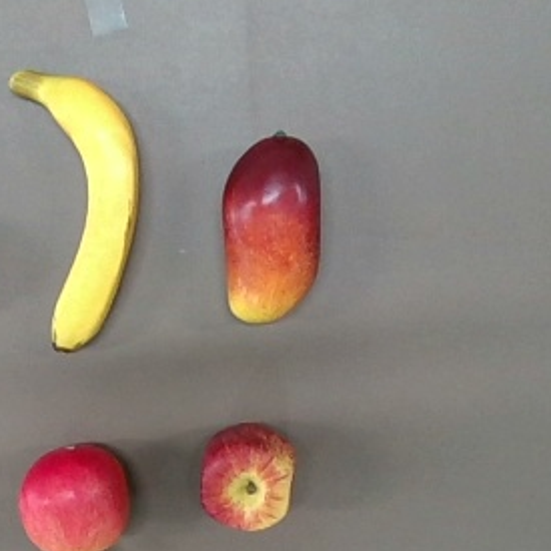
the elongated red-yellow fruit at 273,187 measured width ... 6 cm
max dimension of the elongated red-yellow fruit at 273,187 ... 12 cm
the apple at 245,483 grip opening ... 6 cm
